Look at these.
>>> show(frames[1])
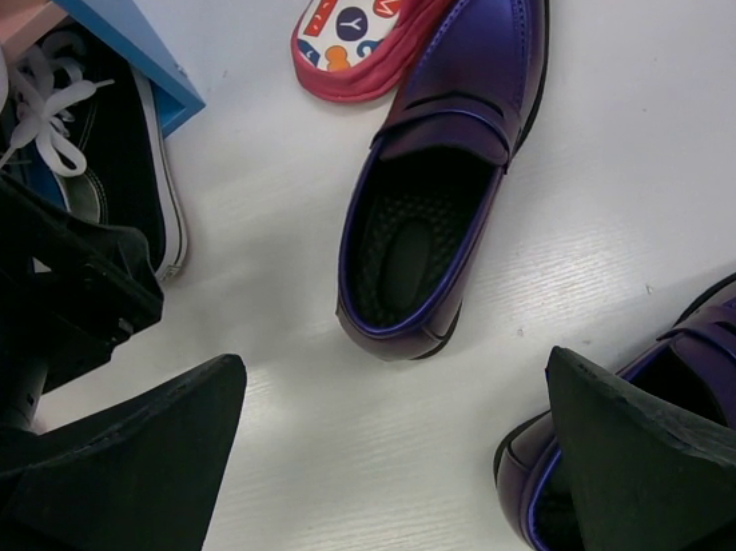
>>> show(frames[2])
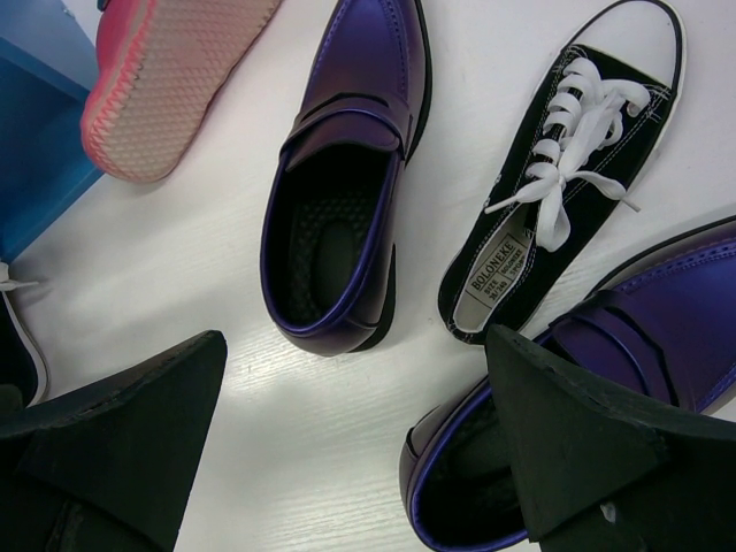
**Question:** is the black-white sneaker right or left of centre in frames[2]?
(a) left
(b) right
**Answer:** (b)

